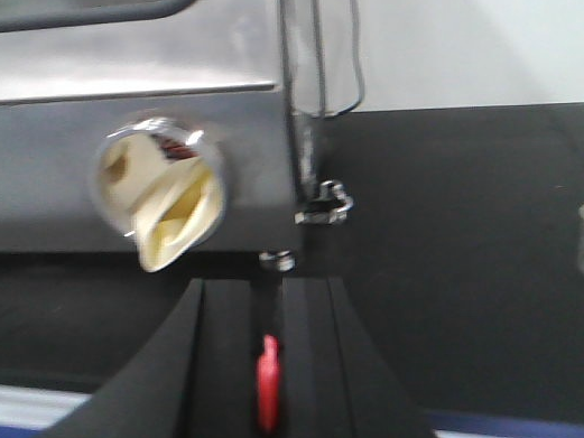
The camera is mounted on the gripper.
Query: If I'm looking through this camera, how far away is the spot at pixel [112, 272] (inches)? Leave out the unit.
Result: 27.4
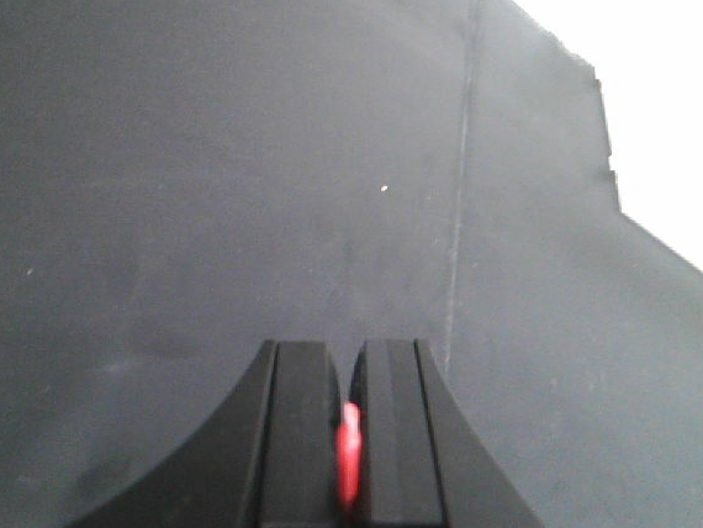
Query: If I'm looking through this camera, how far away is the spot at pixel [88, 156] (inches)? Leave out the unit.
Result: 8.8
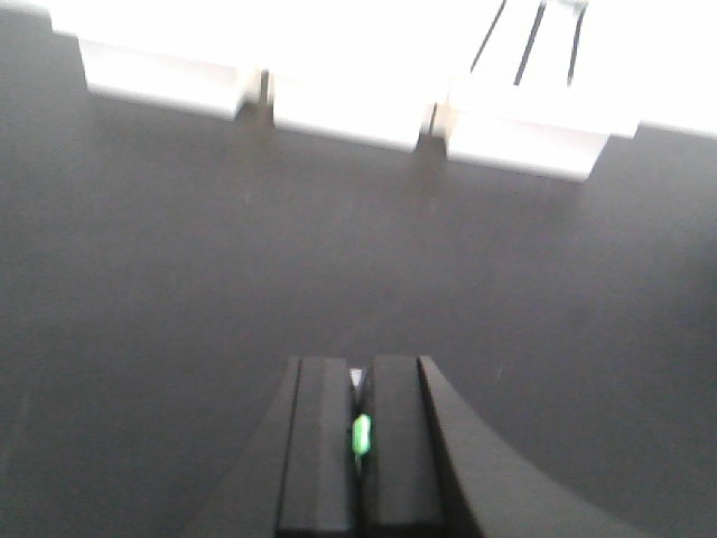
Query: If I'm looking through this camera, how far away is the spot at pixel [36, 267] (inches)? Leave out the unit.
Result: 11.5
